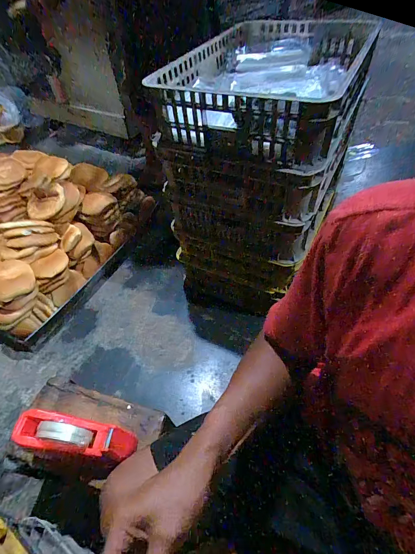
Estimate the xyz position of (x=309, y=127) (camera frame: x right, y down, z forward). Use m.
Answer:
(0.192, -0.283, 0.568)

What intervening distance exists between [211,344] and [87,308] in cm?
48.8

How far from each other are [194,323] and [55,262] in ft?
1.806

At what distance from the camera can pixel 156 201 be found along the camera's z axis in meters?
1.275

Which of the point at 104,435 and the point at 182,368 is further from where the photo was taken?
the point at 182,368

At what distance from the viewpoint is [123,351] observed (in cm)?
100.0

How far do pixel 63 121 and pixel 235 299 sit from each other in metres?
2.035

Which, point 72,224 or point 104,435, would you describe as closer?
point 104,435

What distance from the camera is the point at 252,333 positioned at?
3.296 ft

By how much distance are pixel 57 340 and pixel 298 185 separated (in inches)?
36.84

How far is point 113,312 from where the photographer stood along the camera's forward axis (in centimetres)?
112.4

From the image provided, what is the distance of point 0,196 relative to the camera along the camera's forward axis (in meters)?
1.362

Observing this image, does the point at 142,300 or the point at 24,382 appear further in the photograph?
the point at 142,300

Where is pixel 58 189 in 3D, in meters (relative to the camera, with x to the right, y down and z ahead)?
(-0.560, -0.329, 1.128)

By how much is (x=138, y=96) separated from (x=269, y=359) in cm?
67.5

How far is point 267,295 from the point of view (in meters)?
0.958

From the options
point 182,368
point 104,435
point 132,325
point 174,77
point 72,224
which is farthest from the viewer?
point 72,224

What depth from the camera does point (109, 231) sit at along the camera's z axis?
4.103 ft

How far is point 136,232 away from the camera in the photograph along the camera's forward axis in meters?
1.286

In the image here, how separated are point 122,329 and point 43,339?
28.9cm

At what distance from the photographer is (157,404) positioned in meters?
0.882

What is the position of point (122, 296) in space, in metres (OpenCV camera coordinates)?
(-0.330, 0.076, 1.174)

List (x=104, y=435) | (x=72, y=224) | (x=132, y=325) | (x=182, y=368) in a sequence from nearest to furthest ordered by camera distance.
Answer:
(x=104, y=435) → (x=182, y=368) → (x=132, y=325) → (x=72, y=224)
